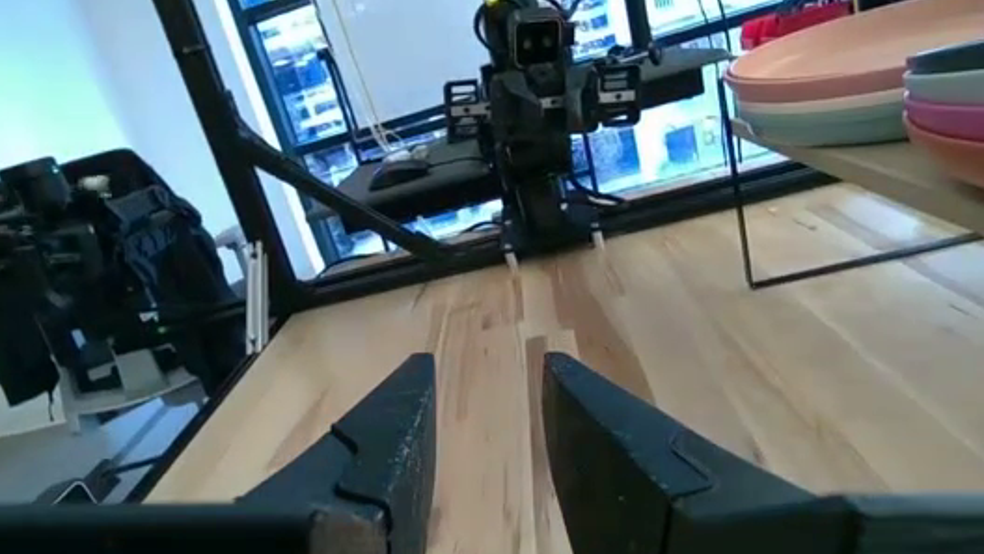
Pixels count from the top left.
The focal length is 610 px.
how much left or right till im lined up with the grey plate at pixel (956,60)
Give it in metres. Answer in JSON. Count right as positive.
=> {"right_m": 0.166}
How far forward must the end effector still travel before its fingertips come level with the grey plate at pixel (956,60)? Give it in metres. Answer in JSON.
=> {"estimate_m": 0.120}
